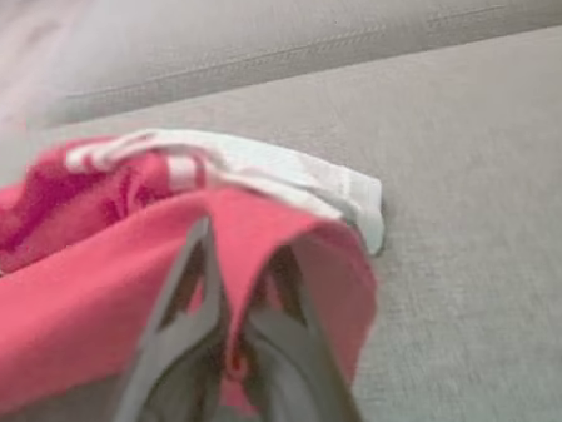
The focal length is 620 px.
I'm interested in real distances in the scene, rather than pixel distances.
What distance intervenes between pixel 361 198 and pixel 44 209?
0.409 ft

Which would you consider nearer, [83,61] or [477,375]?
[477,375]

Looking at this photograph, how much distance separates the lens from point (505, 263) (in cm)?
23.0

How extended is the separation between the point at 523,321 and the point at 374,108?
166 mm

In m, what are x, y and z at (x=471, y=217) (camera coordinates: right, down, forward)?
(0.075, 0.002, 0.253)

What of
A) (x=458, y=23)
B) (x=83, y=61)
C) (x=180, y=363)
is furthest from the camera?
(x=83, y=61)

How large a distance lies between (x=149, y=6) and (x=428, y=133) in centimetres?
43.8

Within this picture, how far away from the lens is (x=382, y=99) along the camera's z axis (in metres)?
0.352

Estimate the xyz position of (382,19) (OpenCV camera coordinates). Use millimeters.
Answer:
(90, -171, 551)

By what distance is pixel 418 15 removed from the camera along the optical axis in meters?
0.548

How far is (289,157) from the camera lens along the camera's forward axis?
0.251 meters

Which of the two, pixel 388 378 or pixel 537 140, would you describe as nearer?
pixel 388 378

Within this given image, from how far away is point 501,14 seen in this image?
21.49 inches

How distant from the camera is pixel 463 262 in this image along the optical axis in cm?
23.4

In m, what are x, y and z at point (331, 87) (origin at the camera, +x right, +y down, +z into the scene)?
(0.031, -0.077, 0.384)

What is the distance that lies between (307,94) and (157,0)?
353 millimetres

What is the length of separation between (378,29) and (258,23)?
4.40 inches

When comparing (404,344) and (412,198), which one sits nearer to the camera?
(404,344)

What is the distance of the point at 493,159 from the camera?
0.282 metres

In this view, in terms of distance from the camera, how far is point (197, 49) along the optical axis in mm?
571

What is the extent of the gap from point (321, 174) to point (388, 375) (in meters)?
0.086

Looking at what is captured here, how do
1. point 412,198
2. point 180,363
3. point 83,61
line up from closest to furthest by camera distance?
point 180,363 < point 412,198 < point 83,61

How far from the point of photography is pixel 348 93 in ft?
1.205
